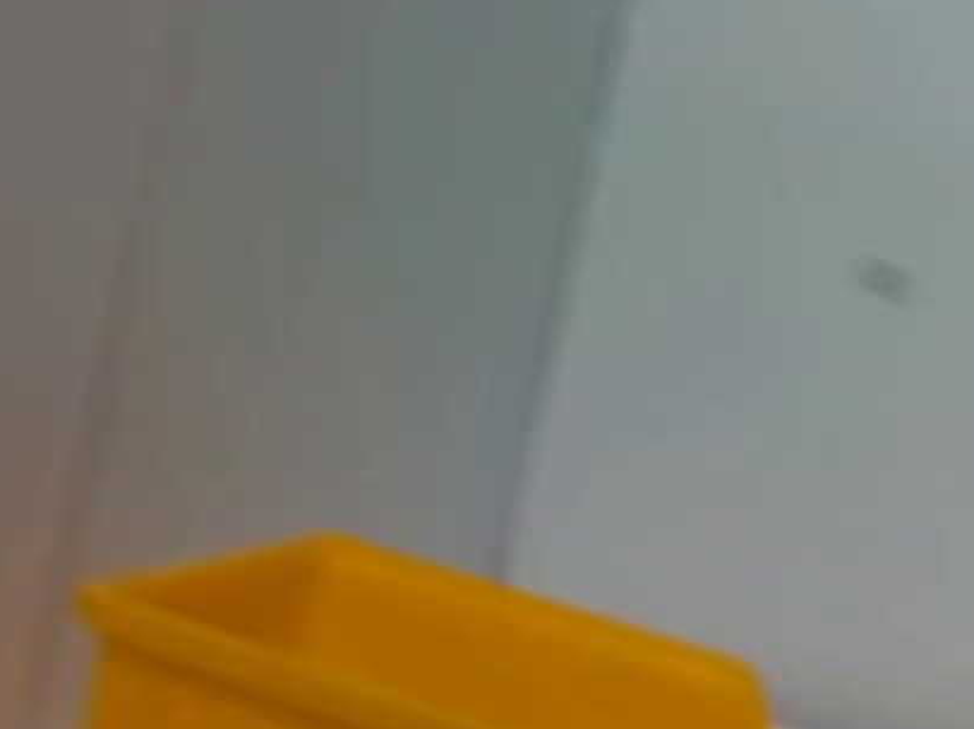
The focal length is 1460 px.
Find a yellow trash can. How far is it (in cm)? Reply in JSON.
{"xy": [332, 636], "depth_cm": 55.9}
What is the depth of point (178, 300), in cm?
60.9
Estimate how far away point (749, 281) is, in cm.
89.2
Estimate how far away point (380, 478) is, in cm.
80.5
